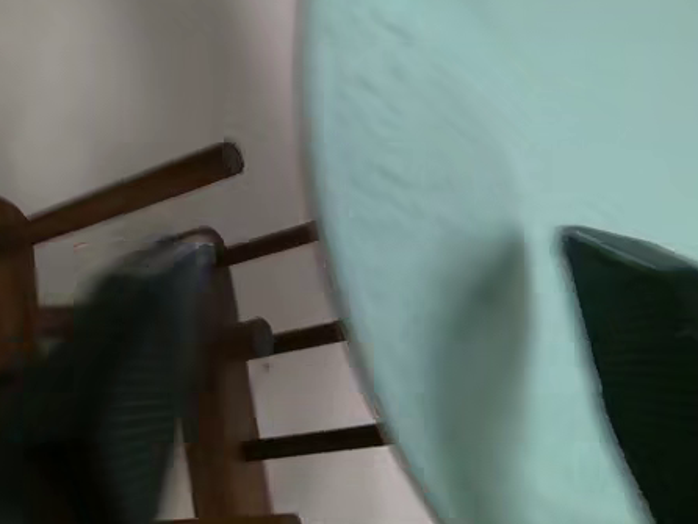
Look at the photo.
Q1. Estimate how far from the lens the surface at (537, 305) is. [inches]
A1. 4.5 inches

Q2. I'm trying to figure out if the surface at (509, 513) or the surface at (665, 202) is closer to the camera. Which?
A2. the surface at (509, 513)

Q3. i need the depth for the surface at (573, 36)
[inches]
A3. 5.2 inches

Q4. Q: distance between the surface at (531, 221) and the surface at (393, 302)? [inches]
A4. 1.5 inches

